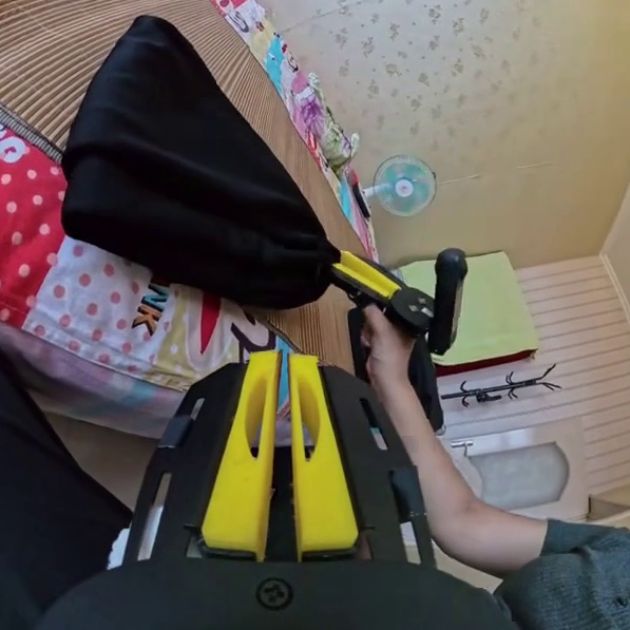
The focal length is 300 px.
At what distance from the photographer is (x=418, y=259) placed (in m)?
2.959

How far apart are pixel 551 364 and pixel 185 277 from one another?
3.292 meters

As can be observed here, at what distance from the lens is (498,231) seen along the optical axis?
2.588 metres

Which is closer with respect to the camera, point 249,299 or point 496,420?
point 249,299

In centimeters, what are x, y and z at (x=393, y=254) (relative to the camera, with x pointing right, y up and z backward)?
(77.1, 60.4, -289.6)

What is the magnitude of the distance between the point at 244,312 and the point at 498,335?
9.028 ft

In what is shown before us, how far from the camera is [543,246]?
104.23 inches

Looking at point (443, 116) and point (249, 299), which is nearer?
point (249, 299)

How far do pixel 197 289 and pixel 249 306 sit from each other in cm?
11.2

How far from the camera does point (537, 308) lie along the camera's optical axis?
2.681 meters

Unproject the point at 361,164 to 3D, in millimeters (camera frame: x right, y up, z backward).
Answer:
(357, 1136, -2103)

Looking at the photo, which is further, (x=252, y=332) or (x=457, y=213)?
(x=457, y=213)

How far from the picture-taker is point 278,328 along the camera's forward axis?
0.490 metres

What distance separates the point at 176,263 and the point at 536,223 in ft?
10.729

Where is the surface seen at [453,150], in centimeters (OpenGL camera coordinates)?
(104.0, 125.9, -196.3)

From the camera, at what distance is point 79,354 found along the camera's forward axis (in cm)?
20.6

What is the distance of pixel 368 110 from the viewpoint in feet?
5.729

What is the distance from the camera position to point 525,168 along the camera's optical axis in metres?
1.975

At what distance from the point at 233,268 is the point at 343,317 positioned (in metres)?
0.665

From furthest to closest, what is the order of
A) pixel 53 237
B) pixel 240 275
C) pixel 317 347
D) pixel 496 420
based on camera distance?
pixel 496 420, pixel 317 347, pixel 240 275, pixel 53 237

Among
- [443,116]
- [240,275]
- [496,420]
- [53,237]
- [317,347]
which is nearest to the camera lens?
[53,237]

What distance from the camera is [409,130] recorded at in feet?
6.109

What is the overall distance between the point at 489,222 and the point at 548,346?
1.350m
